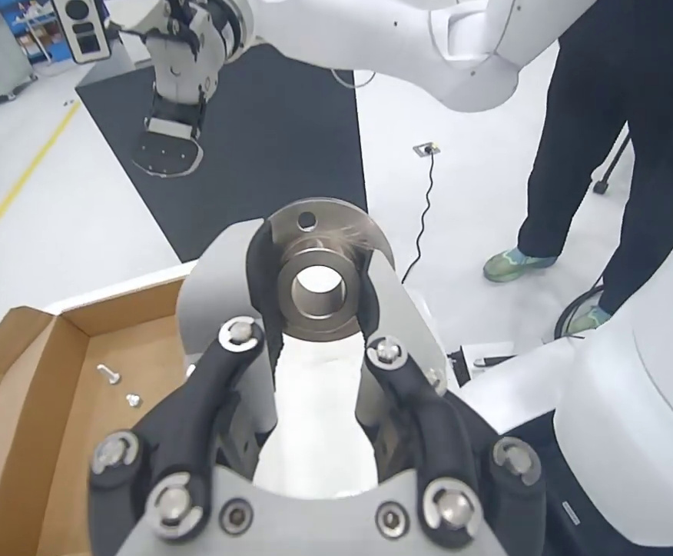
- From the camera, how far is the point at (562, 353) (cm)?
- 83.1 centimeters
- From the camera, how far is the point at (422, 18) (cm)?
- 42.1 centimeters
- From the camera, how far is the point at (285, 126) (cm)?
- 107.2 centimeters
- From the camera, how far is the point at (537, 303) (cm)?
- 134.1 centimeters
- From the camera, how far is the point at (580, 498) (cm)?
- 67.0 centimeters
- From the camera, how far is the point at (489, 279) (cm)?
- 143.7 centimeters
